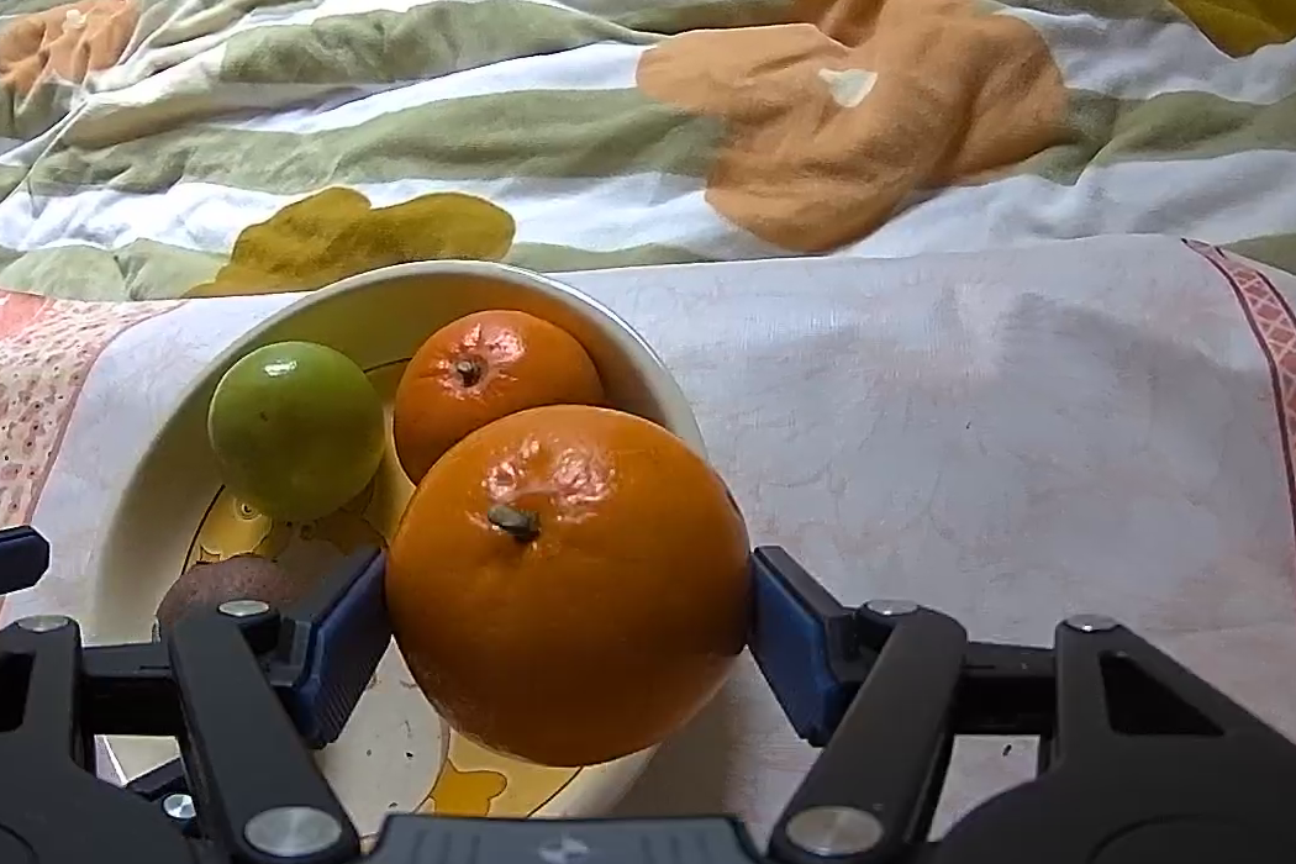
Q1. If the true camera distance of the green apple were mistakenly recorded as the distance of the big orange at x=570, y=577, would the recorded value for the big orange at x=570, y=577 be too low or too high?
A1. Too high

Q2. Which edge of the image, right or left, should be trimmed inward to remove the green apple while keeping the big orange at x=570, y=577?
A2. Left

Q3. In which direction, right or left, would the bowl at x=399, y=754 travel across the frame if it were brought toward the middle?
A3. Right

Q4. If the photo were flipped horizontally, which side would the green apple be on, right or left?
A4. Right

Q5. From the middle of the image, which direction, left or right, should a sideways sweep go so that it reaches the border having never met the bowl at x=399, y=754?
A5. Right

